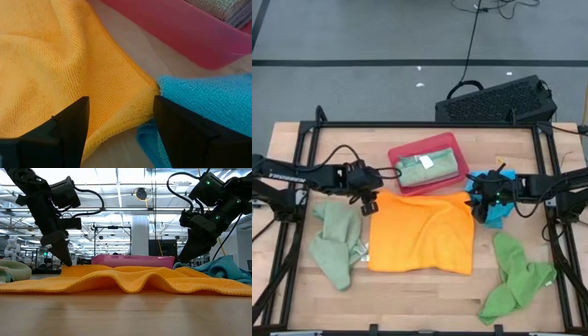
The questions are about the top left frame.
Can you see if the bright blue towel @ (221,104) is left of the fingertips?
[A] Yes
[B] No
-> B
